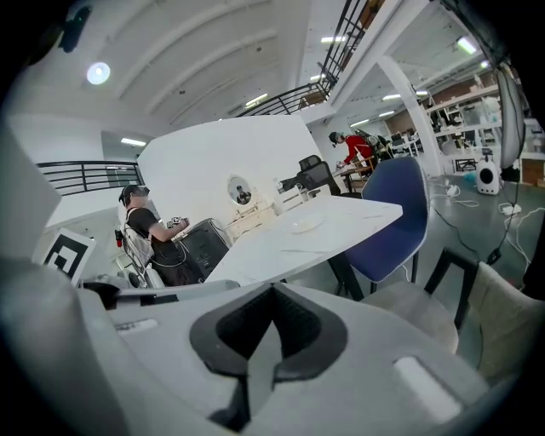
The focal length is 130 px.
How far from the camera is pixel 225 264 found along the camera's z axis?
1.689 ft

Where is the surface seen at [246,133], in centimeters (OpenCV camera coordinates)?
(-50.4, -159.4, 212.2)

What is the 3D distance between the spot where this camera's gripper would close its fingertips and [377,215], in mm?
343

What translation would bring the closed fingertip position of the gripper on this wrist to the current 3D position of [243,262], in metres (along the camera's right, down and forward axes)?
(-0.103, 0.106, 0.339)

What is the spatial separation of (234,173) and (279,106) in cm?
310.0

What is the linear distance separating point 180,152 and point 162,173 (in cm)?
63.1

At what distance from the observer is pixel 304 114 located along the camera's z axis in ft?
10.37

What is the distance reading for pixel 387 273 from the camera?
15.97 inches

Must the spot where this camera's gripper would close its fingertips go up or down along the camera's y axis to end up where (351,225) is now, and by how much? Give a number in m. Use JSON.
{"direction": "up", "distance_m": 0.035}

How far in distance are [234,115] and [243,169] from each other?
5.07 meters

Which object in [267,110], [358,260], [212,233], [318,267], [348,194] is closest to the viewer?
[358,260]

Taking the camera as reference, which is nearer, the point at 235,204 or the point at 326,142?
the point at 235,204

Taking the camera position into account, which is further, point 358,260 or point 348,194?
point 348,194

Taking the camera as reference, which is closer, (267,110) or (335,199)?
(335,199)

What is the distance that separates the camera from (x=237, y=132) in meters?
2.12

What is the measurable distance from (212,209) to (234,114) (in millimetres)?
5542

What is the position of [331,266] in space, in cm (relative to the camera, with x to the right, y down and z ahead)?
(41.0, 33.5, 83.8)

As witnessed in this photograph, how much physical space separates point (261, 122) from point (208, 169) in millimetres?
1337

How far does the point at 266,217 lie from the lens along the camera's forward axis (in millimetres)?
2039

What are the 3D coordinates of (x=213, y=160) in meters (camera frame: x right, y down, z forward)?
(-1.143, -1.106, 2.198)

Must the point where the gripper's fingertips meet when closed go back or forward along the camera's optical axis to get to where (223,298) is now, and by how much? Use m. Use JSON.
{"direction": "back", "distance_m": 0.027}

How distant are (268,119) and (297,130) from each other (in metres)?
0.59

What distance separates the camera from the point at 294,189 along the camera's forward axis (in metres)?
1.70

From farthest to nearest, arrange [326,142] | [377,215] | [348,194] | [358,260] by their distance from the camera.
[326,142] > [348,194] > [358,260] > [377,215]

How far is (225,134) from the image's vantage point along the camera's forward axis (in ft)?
6.96

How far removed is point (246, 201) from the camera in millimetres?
2316

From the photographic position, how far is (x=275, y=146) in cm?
215.6
